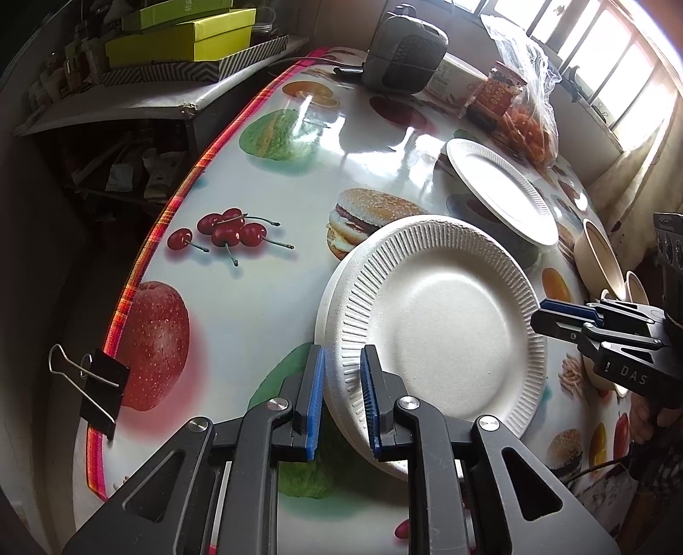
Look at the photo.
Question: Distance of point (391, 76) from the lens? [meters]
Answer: 0.273

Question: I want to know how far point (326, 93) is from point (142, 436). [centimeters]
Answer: 38.5

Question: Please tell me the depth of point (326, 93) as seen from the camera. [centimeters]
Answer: 26.9

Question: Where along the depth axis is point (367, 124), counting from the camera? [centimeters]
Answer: 25.2

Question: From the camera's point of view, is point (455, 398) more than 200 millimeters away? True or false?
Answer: false

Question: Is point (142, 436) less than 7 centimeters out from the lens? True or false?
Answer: false

